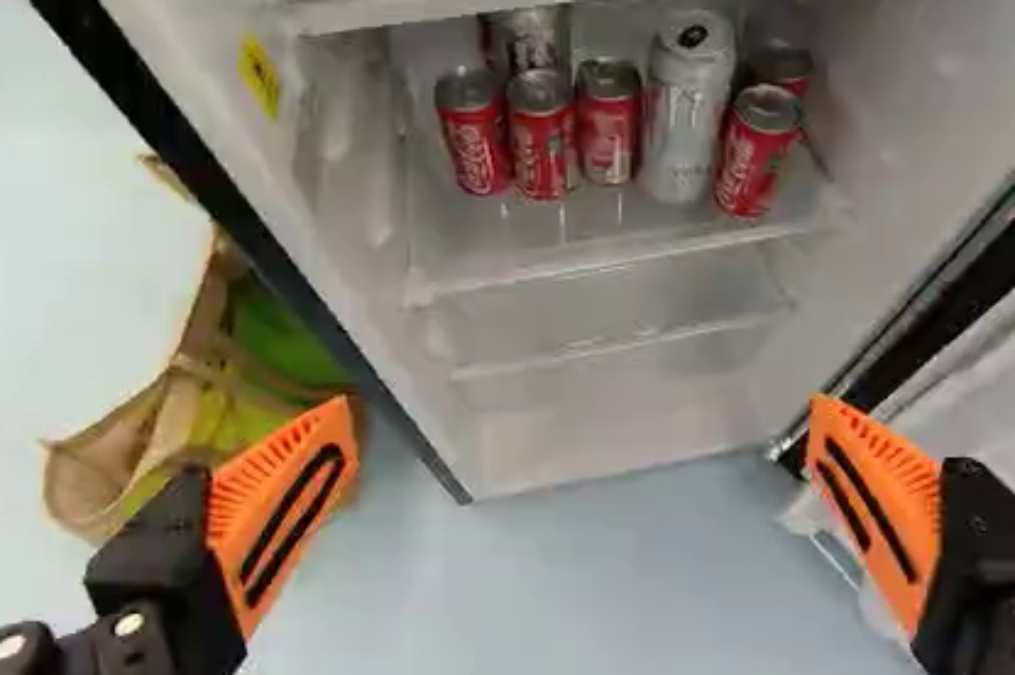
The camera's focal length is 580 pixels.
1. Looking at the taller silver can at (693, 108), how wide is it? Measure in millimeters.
It measures about 62 millimeters.
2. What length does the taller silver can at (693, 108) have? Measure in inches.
6.2 inches.
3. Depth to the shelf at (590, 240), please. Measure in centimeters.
Close to 49.2 centimeters.
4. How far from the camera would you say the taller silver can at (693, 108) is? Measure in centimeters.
I'd estimate 44.0 centimeters.
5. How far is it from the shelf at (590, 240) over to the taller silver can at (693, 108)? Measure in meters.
Straight line: 0.133 meters.
